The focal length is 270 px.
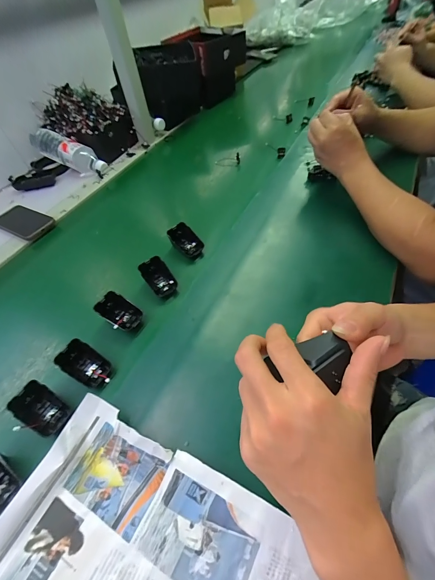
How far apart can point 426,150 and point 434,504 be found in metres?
0.776

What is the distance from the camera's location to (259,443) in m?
0.177

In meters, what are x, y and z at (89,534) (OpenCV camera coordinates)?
(-0.132, 0.252, 0.281)

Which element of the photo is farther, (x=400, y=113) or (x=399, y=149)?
(x=399, y=149)

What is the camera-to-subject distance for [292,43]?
1.396m

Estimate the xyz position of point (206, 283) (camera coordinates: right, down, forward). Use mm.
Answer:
(-20, -11, 479)

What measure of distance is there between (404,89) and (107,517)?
136.3 centimetres

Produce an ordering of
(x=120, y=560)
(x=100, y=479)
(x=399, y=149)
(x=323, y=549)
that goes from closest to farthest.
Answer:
(x=323, y=549) < (x=120, y=560) < (x=100, y=479) < (x=399, y=149)

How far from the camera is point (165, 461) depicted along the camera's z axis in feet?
0.992

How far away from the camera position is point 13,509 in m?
0.289

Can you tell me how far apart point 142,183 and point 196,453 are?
804mm

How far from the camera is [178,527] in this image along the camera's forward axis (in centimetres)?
28.1

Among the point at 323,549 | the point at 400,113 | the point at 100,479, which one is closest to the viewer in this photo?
the point at 323,549

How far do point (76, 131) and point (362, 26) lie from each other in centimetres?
222.2

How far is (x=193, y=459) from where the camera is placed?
302 millimetres

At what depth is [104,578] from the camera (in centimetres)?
26.3

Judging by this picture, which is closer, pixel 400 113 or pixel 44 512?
pixel 44 512

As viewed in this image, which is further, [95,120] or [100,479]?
[95,120]

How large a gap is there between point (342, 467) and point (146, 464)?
0.228 metres

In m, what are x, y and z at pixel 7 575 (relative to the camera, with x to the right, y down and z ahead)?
(-0.207, 0.281, 0.268)

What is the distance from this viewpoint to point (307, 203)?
0.602m

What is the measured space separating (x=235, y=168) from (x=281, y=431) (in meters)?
0.677

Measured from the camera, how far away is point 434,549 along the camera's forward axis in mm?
252
